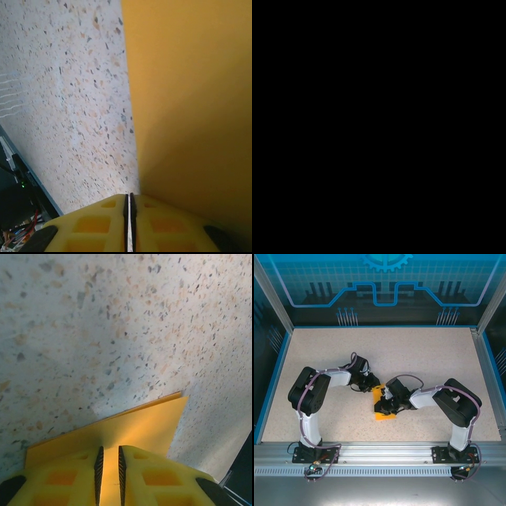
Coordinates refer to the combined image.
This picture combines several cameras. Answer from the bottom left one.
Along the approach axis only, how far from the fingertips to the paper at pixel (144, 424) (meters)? 0.020m ahead.
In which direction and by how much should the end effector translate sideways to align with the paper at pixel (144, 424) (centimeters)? 1.9cm to the right, approximately.
